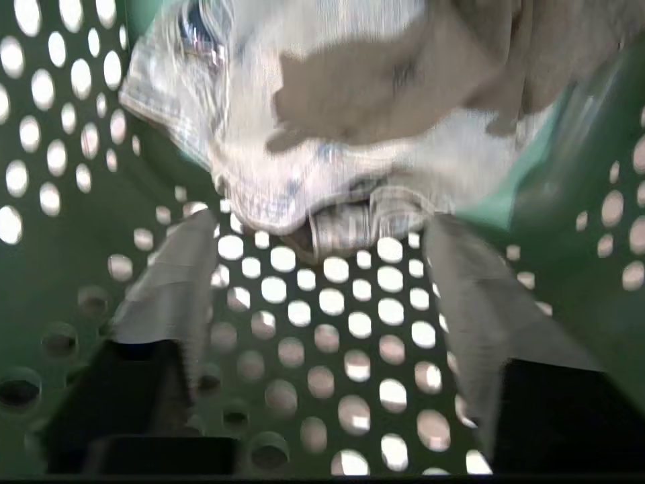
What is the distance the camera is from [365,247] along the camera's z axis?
0.269m

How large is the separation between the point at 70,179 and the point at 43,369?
10.9 cm

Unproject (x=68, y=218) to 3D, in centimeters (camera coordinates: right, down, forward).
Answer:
(-13.9, -1.3, 23.0)

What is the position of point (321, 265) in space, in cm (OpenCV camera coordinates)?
(-0.2, 1.3, 26.0)

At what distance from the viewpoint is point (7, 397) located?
0.539 ft

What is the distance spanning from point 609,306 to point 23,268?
1.013ft

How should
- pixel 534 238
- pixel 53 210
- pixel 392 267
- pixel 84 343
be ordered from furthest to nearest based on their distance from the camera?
pixel 534 238 > pixel 392 267 > pixel 53 210 > pixel 84 343

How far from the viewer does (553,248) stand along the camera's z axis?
30.0 cm

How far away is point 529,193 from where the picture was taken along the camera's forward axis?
0.313 m

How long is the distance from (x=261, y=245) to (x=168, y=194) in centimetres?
7.5

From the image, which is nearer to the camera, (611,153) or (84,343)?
(84,343)

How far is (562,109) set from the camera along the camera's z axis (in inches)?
11.34

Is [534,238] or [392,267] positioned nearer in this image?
[392,267]

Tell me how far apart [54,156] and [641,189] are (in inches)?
12.69

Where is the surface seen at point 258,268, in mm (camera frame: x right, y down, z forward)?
(-38, 15, 252)

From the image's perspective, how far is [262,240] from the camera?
0.875 ft

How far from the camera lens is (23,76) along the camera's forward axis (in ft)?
0.659

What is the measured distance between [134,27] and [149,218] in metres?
0.121

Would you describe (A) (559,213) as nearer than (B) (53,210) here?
No

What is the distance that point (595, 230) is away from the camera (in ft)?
0.923

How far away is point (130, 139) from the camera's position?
0.274 meters

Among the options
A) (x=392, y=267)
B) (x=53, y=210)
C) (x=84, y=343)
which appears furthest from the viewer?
(x=392, y=267)
